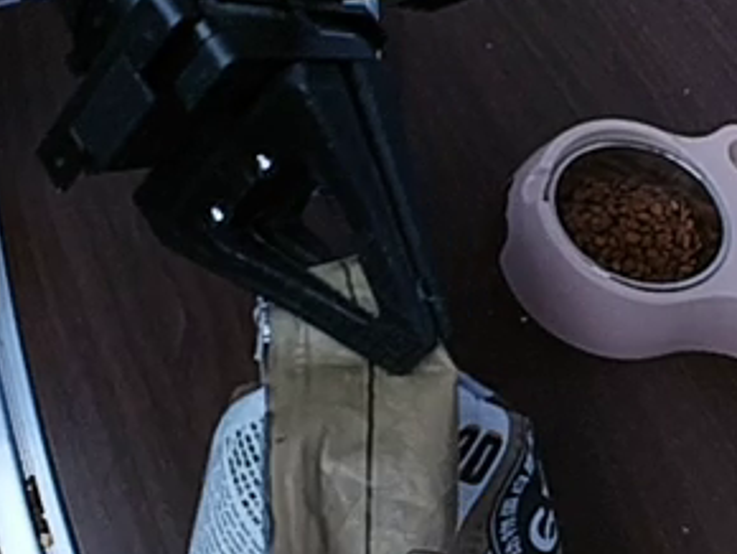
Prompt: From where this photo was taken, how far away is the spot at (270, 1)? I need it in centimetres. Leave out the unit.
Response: 21.5

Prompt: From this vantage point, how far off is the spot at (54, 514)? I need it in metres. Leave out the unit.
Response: 0.429

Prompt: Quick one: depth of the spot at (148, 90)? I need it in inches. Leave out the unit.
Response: 7.7

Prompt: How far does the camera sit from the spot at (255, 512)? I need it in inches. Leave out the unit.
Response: 10.0

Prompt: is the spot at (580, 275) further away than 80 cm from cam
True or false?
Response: False

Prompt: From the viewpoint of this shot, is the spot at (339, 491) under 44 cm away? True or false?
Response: True

